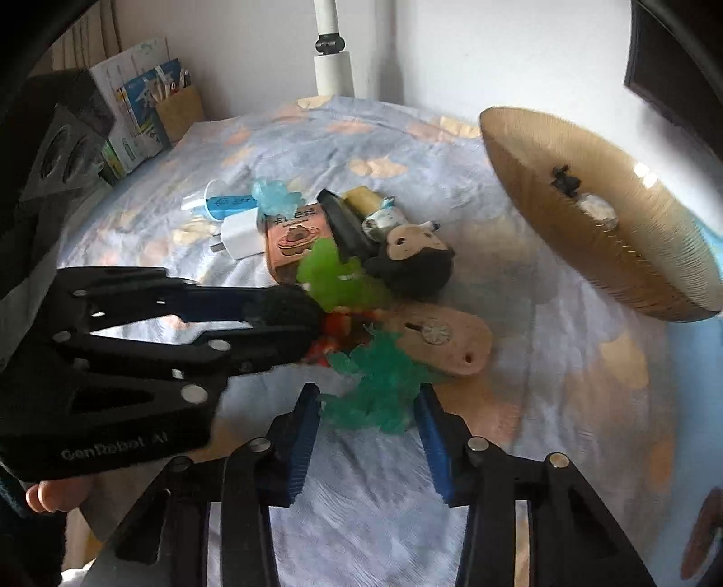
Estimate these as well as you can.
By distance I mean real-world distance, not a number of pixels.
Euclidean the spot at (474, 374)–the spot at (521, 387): 3 cm.
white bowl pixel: Not in this picture.
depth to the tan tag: 13 cm.
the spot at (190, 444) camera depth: 6 cm.
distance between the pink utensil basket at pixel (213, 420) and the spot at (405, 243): No pink utensil basket visible.
